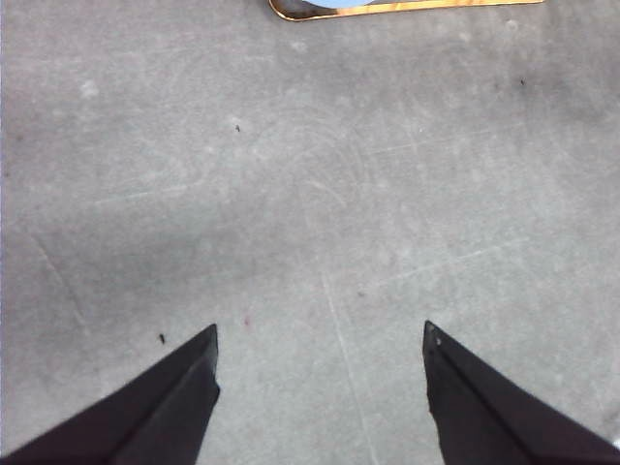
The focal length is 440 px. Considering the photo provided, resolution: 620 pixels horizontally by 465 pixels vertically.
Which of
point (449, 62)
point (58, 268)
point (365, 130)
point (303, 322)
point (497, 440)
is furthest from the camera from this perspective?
point (449, 62)

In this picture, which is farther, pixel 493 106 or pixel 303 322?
pixel 493 106

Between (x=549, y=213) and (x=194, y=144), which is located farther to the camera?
(x=549, y=213)

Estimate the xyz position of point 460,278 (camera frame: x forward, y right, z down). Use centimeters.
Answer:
(28.7, 9.0, 3.0)

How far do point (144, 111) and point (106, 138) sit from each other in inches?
1.00

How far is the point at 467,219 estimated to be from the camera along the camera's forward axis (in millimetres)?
296

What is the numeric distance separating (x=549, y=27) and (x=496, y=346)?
0.836ft

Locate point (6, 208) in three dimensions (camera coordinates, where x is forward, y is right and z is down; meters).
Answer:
(0.218, -0.156, -0.011)

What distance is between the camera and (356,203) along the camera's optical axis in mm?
275

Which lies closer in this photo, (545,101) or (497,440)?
(497,440)

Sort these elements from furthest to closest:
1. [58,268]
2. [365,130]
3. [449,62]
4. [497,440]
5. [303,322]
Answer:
[449,62] → [365,130] → [303,322] → [58,268] → [497,440]

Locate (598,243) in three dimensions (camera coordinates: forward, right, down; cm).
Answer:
(32.6, 20.3, 0.9)

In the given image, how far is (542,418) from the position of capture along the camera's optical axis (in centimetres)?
8.0

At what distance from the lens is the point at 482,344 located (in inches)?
11.12

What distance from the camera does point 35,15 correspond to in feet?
0.78

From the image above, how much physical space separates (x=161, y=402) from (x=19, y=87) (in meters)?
0.22

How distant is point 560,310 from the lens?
0.30 meters

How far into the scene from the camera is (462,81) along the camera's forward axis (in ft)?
1.04

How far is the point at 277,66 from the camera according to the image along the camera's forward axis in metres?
0.28

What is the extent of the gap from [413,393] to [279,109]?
0.19 m

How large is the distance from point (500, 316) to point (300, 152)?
168mm

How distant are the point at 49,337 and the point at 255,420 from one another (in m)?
0.11

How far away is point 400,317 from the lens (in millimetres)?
269
